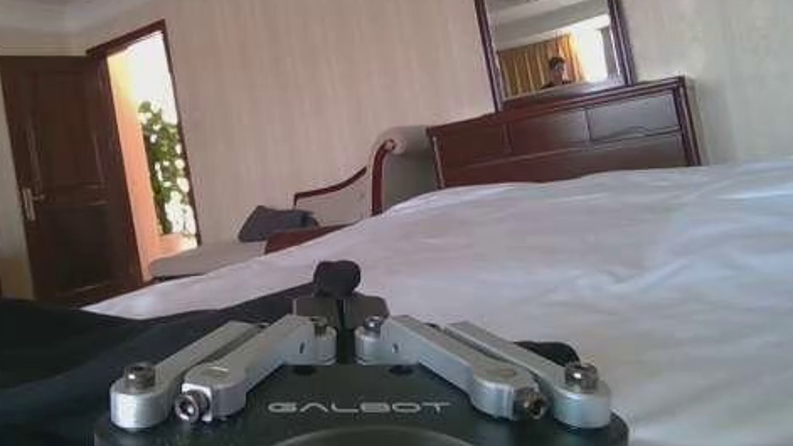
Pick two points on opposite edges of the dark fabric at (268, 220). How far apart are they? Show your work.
Actual size ≈ 45.2 cm
Edge pixels: (240, 228), (307, 211)
Size in pixels = √((307 - 240)² + (228 - 211)²) = 69 px
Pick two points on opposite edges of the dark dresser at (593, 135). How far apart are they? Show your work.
Actual size ≈ 113.0 cm
Edge pixels: (434, 160), (690, 120)
Size in pixels = √((690 - 434)² + (160 - 120)²) = 259 px
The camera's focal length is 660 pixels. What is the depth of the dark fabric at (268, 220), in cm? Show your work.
Distance = focal length × actual size / size in pixels = 660 × 45.2 / 69 = 432.3 cm
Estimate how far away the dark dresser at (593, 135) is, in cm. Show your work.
Distance = focal length × actual size / size in pixels = 660 × 113.0 / 259 = 288.0 cm
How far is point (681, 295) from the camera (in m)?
0.460
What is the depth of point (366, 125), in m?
4.056
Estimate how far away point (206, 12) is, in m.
4.726
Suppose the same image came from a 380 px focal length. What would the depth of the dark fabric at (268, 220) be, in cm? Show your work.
Distance = focal length × actual size / size in pixels = 380 × 45.2 / 69 = 248.9 cm
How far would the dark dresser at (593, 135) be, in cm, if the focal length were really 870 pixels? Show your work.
Distance = focal length × actual size / size in pixels = 870 × 113.0 / 259 = 379.6 cm
